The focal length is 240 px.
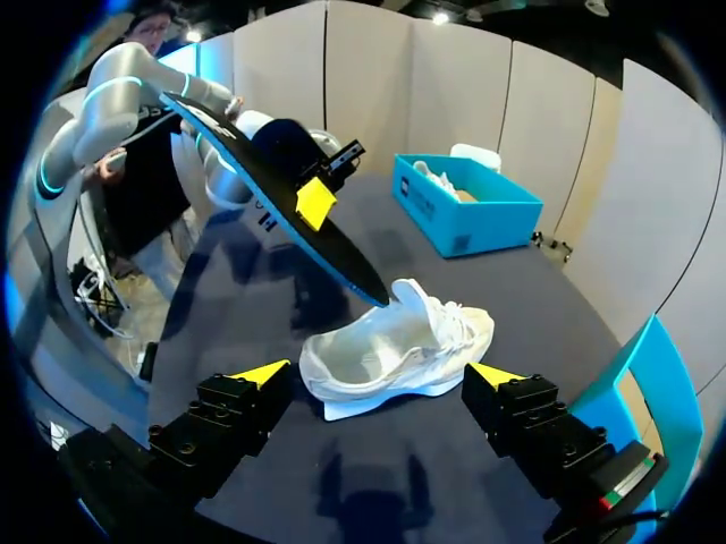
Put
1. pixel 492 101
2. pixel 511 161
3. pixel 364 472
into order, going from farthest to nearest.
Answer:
pixel 511 161, pixel 492 101, pixel 364 472

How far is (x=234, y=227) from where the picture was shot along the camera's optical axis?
613mm

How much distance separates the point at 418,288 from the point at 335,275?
0.354 ft

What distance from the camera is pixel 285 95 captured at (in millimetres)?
1174

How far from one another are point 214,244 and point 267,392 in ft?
2.13

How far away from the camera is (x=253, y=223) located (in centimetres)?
62.6

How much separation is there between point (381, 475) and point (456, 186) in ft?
2.89

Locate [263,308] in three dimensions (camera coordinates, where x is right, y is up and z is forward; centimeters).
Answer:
(-21.2, -5.5, 40.3)

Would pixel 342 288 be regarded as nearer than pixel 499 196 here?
Yes

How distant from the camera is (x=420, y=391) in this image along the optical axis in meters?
0.29

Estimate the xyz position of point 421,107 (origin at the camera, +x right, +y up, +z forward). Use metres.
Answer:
(0.338, 1.364, 1.516)

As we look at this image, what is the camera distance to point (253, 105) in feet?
4.02

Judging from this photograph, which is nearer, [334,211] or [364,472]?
[364,472]

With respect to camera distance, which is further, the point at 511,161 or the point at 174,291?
the point at 511,161

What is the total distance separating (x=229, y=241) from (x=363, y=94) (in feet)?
4.61

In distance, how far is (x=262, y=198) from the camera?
0.12 meters

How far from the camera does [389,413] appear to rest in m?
0.28

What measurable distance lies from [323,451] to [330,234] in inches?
10.31

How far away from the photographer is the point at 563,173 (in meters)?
1.55

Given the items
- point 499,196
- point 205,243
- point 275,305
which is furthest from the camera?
point 499,196

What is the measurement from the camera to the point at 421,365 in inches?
9.64

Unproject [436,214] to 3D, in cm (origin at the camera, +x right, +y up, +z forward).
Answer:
(13.1, 14.6, 51.9)

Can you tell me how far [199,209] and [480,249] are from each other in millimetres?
2136
